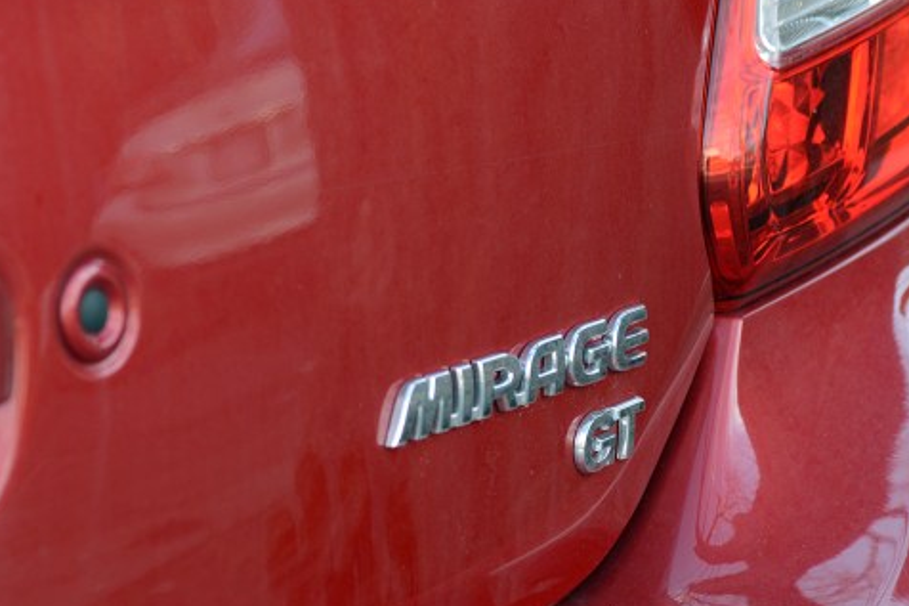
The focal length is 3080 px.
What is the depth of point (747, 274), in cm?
105.2
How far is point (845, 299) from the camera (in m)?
1.07
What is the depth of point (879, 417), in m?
1.04
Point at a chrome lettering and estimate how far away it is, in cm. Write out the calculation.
Position in the image: (526, 383)
Edge pixels: (386, 417), (646, 352)
Apparent span = sqrt((646 - 386)^2 + (417 - 352)^2) = 268 px
Real span: about 8.5 cm
Depth = focal length * real span / apparent span = 3080 * 8.5 / 268 = 97.7 cm
